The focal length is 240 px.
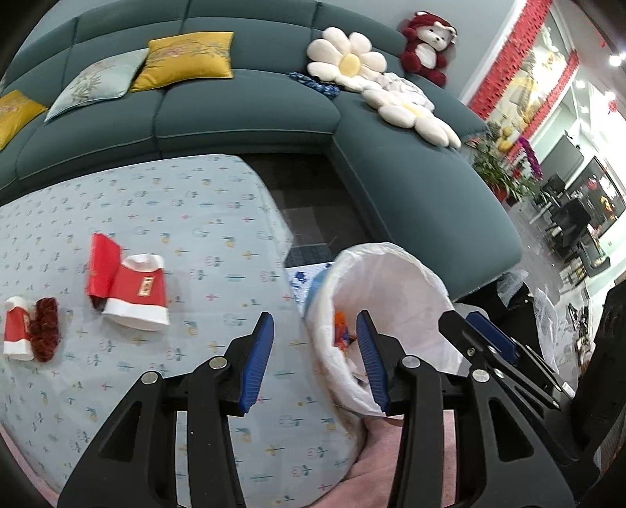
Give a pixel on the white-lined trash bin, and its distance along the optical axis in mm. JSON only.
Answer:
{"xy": [395, 281], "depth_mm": 422}

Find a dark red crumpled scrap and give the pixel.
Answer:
(45, 328)

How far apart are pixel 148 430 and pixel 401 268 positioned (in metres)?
0.407

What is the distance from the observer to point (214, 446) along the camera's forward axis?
4.2cm

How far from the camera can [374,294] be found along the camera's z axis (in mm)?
458

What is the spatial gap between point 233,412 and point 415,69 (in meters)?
1.891

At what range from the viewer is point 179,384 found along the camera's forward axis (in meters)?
0.067

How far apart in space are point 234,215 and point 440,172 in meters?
0.718

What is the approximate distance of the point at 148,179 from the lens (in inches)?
13.51

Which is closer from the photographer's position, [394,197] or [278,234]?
[278,234]

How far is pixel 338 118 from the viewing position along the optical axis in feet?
2.786

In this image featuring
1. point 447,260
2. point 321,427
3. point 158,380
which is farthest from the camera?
point 447,260

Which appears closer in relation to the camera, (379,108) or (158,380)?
(158,380)

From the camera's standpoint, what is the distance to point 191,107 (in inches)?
24.28

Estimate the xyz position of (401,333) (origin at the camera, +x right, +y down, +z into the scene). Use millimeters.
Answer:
(178, 162, 450)

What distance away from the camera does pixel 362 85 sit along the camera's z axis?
3.397 feet

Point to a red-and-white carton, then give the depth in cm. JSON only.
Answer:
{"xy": [131, 287], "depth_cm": 21.7}

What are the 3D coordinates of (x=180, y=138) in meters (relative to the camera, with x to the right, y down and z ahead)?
(-0.443, -0.384, 0.647)

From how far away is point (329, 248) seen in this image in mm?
956

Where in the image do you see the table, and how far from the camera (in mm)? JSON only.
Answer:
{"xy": [188, 219], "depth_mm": 325}

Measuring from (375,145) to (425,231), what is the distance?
354 millimetres
